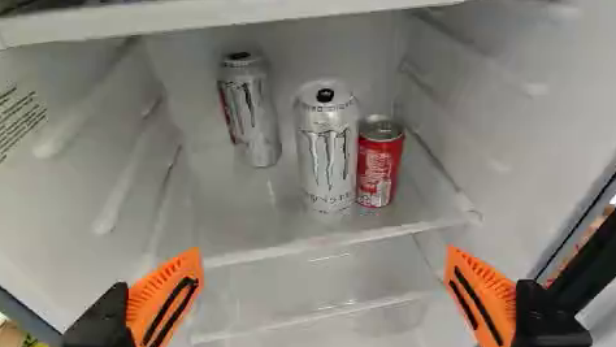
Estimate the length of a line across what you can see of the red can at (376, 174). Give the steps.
True span ≈ 11.2 cm
Endpoints: (372, 208), (384, 115)
Span in pixels = √((384 - 372)² + (208 - 115)²) = 94 px
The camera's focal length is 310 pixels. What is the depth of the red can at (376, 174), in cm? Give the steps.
Depth = focal length · true span / span in pixels = 310 · 11.2 / 94 = 36.9 cm
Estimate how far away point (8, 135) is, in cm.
19.1
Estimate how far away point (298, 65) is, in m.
0.477
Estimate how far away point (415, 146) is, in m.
0.497
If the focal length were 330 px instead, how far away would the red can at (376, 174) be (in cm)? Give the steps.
Depth = focal length · true span / span in pixels = 330 · 11.2 / 94 = 39.3 cm
